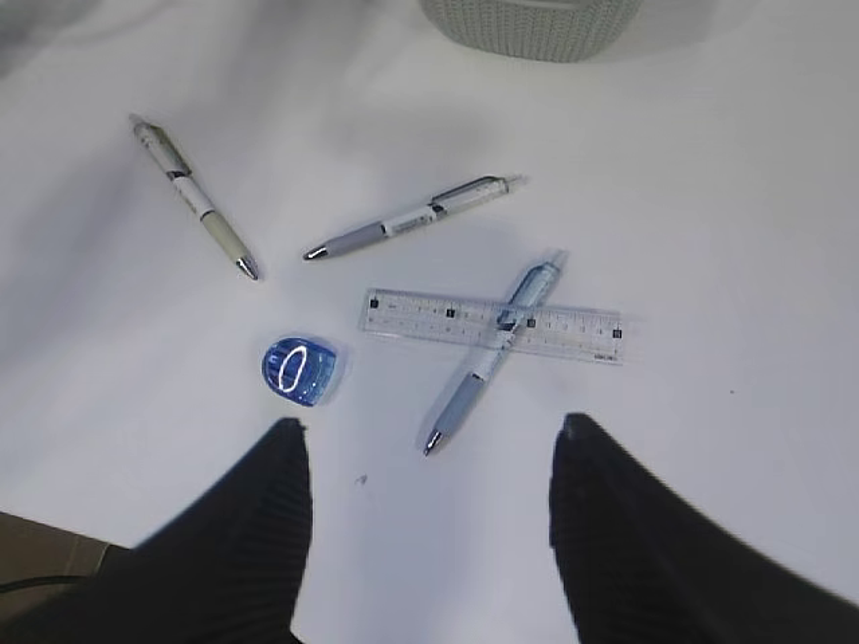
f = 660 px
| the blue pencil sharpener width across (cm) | 4.2 |
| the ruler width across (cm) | 2.8 |
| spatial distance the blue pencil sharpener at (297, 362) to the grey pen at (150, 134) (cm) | 19.1 |
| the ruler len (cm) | 15.9 |
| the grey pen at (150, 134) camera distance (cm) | 44.5 |
